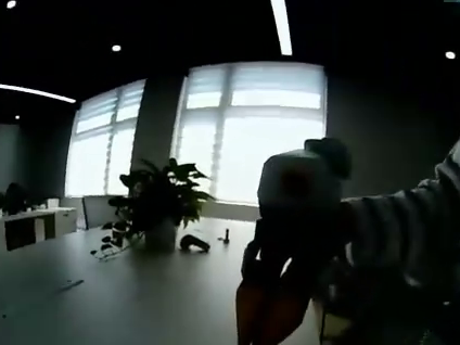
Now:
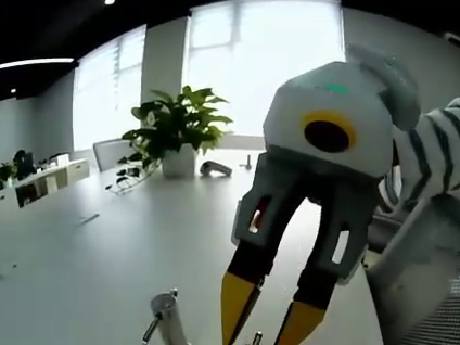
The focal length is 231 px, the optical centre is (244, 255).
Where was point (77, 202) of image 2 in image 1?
[63, 260]
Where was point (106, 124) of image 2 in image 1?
[97, 176]
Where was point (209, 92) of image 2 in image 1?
[193, 167]
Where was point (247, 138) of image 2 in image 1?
[229, 206]
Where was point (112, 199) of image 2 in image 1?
[96, 264]
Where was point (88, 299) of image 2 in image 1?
out of view
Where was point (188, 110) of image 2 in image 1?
[172, 182]
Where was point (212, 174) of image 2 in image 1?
[191, 248]
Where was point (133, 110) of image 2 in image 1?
[122, 177]
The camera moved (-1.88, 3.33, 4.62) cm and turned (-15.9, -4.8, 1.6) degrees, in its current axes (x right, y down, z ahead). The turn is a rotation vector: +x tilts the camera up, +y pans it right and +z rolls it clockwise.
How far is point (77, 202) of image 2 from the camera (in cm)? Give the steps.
Same point in image 1: (63, 260)
Lens distortion: too large to triangulate
Depth by eye ~ 58.2 cm
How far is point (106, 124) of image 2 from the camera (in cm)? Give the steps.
Same point in image 1: (97, 176)
Lens distortion: too large to triangulate
Depth by eye ~ 262.5 cm
